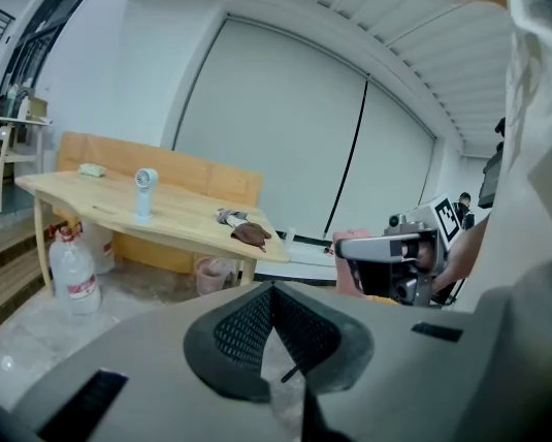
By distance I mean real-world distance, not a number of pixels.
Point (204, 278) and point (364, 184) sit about 189.5 cm from each other.
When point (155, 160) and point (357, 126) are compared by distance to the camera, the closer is point (155, 160).
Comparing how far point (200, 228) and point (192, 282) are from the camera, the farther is point (192, 282).
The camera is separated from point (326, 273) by 169.4 cm.
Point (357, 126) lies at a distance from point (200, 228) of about 186.7 cm.
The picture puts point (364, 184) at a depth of 169.8 cm.
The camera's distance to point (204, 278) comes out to 101.3 cm.
